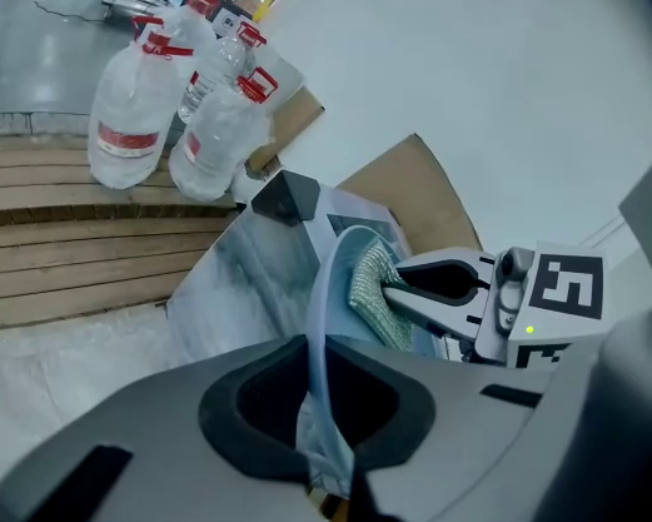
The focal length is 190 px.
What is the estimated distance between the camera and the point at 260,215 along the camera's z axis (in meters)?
0.199

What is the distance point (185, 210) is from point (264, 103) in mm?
544

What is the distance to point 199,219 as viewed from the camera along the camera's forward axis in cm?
74.9

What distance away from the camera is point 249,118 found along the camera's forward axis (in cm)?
48.7

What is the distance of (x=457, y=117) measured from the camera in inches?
18.41

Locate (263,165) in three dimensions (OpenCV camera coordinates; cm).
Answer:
(-31.8, -49.3, 87.0)

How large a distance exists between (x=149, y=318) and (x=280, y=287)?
2.311 feet

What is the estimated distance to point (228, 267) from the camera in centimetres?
25.3

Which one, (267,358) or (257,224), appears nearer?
(267,358)

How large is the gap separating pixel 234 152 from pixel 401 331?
0.723 m

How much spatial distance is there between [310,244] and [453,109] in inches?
28.71

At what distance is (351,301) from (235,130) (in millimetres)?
655

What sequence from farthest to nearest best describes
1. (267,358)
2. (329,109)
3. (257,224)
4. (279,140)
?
(279,140) → (329,109) → (257,224) → (267,358)

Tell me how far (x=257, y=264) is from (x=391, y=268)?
15.1cm

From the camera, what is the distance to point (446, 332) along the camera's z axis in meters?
0.153

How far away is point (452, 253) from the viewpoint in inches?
7.25

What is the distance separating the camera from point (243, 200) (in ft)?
3.261

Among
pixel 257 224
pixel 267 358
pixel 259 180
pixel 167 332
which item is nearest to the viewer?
pixel 267 358

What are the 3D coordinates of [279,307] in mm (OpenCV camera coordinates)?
(-50, 52, 203)

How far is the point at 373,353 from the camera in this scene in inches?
3.41

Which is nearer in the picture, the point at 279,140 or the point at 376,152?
the point at 376,152

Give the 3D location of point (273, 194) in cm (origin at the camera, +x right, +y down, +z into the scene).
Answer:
(-5.4, -6.9, 18.2)

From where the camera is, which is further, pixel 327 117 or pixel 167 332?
pixel 327 117
